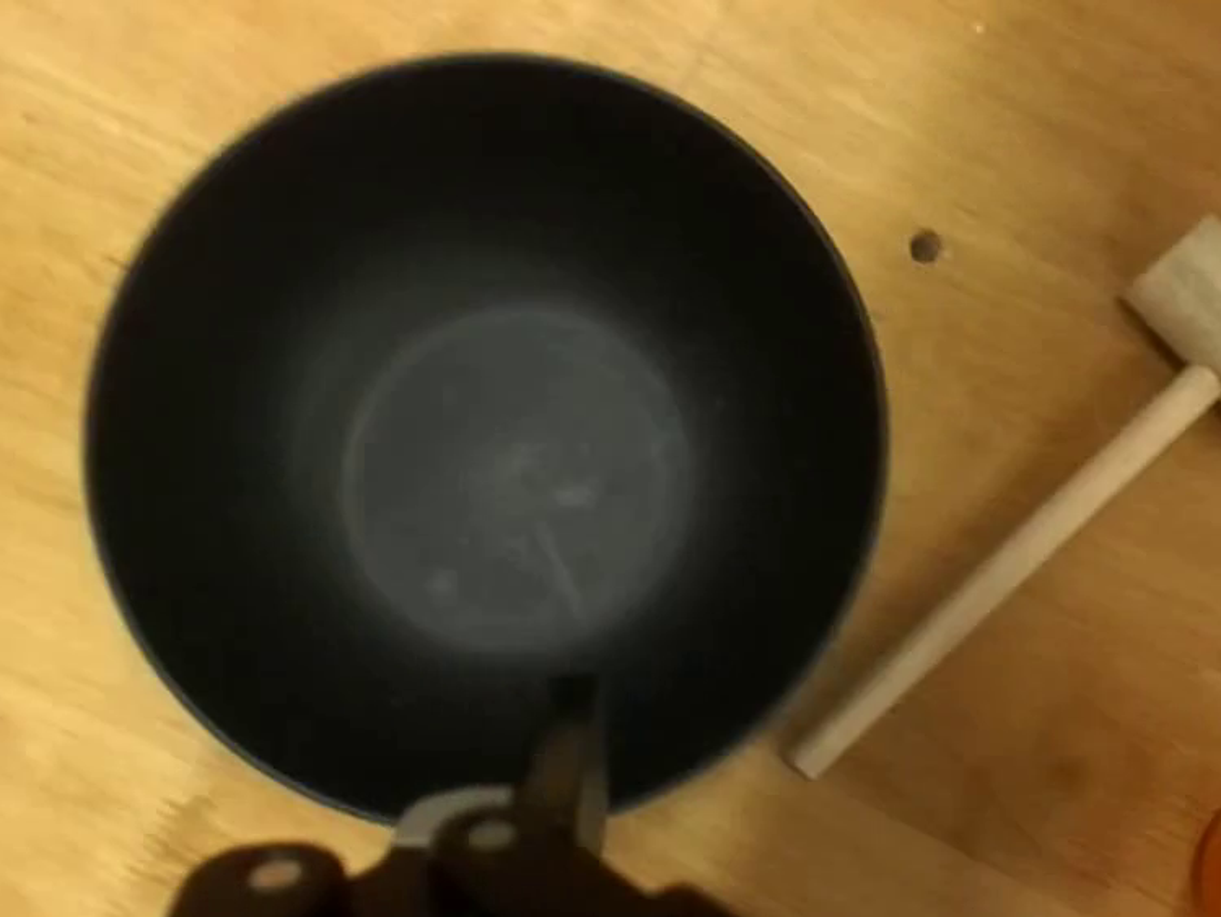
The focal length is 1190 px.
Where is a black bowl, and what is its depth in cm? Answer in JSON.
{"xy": [489, 393], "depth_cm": 32.0}
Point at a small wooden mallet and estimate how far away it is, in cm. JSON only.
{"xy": [1205, 298], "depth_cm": 31.1}
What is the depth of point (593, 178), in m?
0.290
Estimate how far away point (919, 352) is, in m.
0.333
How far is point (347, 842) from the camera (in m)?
0.317
